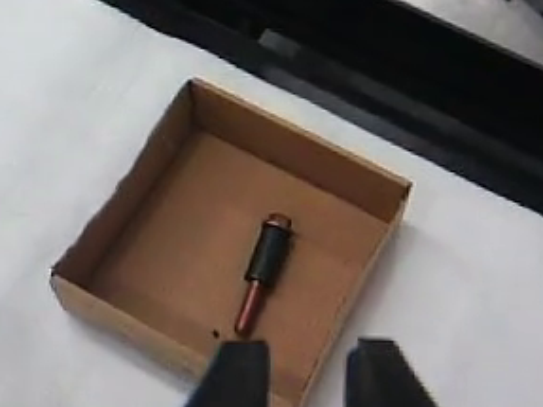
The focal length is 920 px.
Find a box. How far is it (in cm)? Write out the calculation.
Pixel: (133, 317)
Opposite edges: (165, 366), (289, 123)
Size in the image = √((289 - 165)² + (366 - 123)²) = 273 px
Actual size ≈ 15.2 cm
Distance from the camera = focal length · actual size / size in the image = 920 · 15.2 / 273 = 51.2 cm
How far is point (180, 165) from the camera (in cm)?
57.5
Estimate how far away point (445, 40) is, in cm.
58.5
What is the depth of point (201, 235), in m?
0.554
